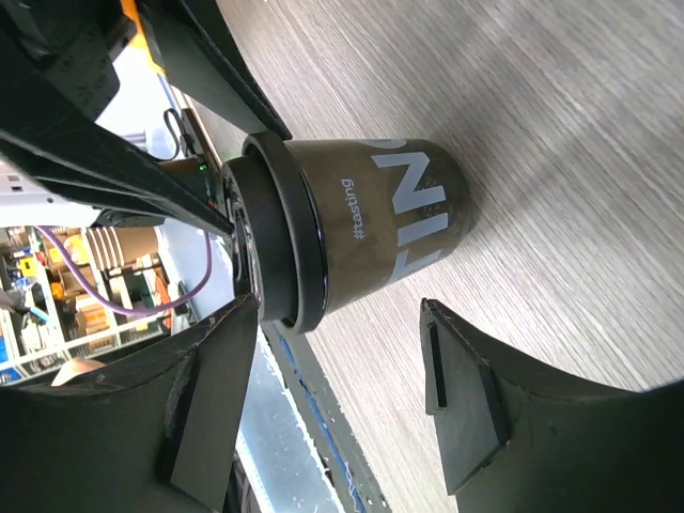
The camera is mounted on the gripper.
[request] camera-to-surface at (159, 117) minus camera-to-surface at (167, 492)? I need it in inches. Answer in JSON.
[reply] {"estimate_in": 23.7}
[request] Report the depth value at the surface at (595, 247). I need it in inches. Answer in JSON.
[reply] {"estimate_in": 6.6}
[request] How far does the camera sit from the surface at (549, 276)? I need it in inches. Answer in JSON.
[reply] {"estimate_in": 7.4}
